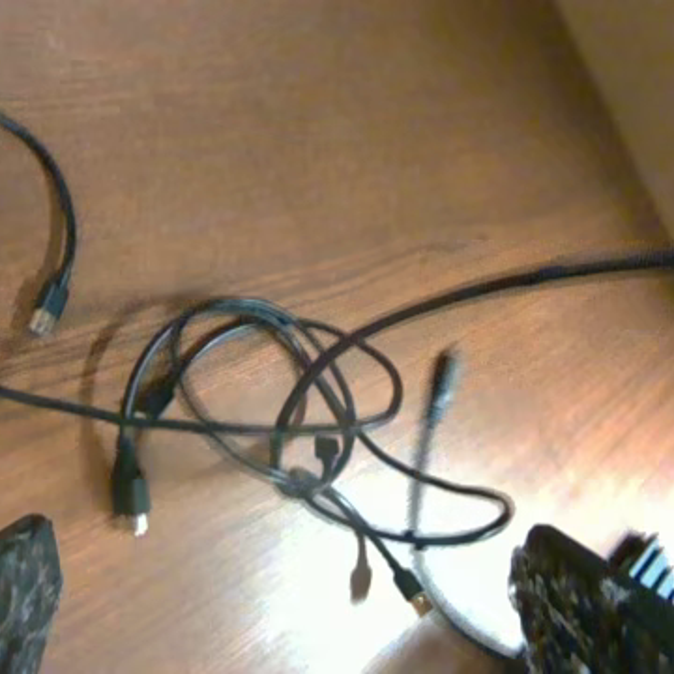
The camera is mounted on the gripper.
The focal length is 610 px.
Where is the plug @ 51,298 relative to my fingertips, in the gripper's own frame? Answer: Left: 14.2cm, down: 5.9cm, forward: 24.9cm.
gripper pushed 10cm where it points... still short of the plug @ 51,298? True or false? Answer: True.
